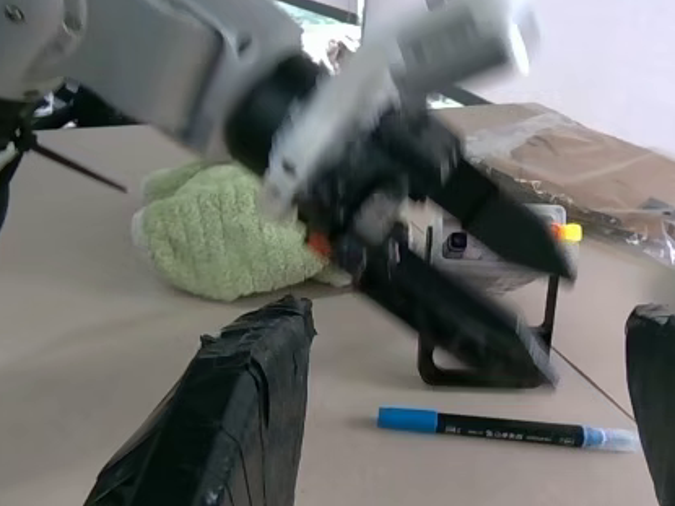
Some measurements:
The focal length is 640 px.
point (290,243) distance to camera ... 412 mm
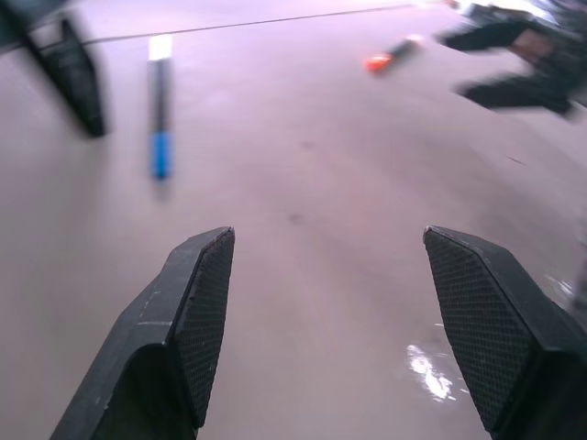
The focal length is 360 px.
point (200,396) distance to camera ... 68 mm
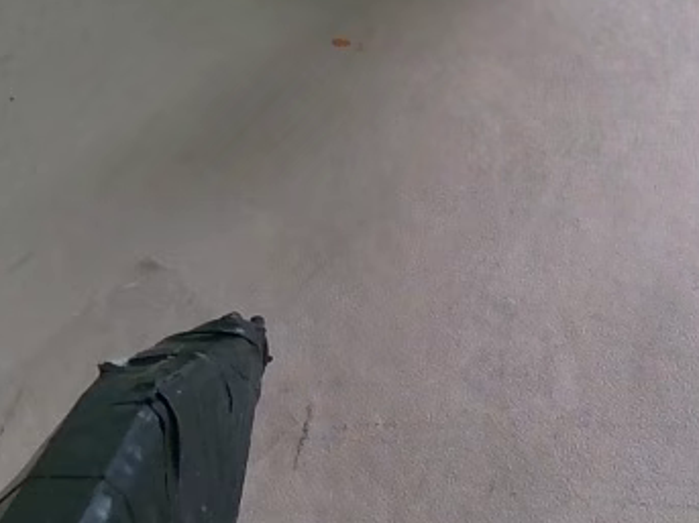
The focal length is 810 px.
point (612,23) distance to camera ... 171 mm
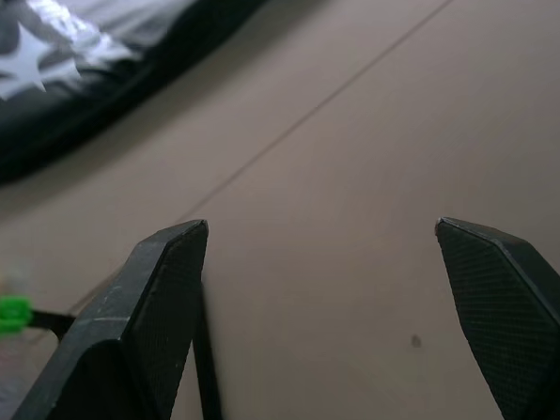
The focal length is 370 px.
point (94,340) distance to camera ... 57 mm
